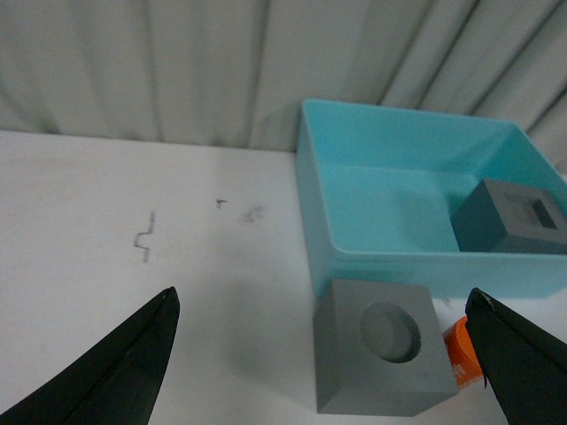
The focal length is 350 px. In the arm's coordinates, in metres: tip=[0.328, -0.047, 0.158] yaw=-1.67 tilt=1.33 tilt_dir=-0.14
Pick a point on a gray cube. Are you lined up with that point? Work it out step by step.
Gray cube: pixel (383, 363)
Spot straight below the gripper: below the picture
Offset right in the picture ≈ 0.095 m
Offset up in the picture ≈ 0.053 m
Picture right, in the arm's axes = (cos(yaw), sin(yaw)) = (cos(-1.67), sin(-1.67)) = (-0.099, -0.995)
Picture up, in the arm's axes = (-sin(yaw), cos(yaw)) = (0.995, -0.099)
Move = offset right × picture right + offset up × picture up = 0.095 × (-0.099, -0.995) + 0.053 × (0.995, -0.099) = (0.043, -0.100) m
Goal = tip + move = (0.328, -0.047) + (0.043, -0.100) = (0.371, -0.147) m
Length of the move = √(0.043² + (-0.100)²) = 0.109 m
Lined up (within 0.02 m)? 0.109 ≥ 0.02, so no
